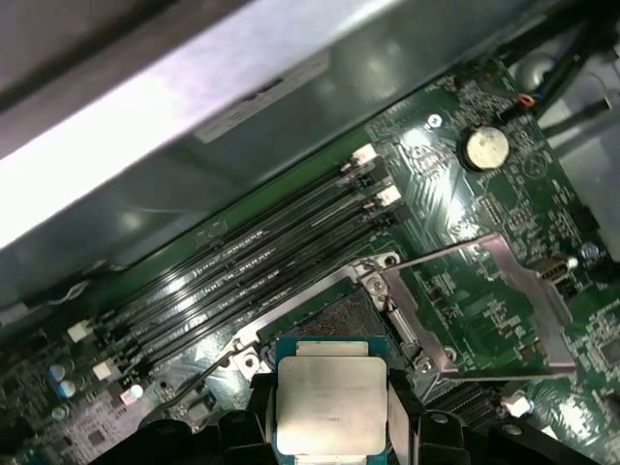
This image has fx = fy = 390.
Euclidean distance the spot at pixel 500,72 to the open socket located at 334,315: 14 cm.
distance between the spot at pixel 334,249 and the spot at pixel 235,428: 10 cm.
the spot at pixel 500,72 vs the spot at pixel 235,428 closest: The spot at pixel 235,428.
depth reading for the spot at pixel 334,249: 18 cm.
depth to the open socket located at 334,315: 18 cm.
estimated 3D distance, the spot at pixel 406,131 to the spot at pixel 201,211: 10 cm.
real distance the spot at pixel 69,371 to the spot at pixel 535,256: 23 cm.
